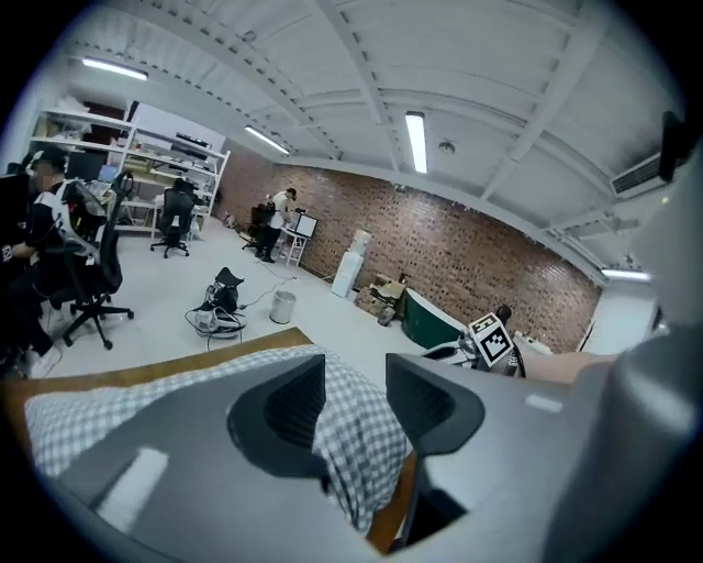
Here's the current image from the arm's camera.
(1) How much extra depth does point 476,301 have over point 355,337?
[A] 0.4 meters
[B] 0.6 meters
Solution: B
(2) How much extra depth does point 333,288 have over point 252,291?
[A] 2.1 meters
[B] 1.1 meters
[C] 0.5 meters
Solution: B
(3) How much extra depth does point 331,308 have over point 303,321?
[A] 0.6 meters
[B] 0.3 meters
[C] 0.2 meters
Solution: A
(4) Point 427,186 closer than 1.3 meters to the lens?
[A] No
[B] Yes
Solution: A
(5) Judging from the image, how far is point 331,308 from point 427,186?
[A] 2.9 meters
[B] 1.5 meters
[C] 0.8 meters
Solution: A
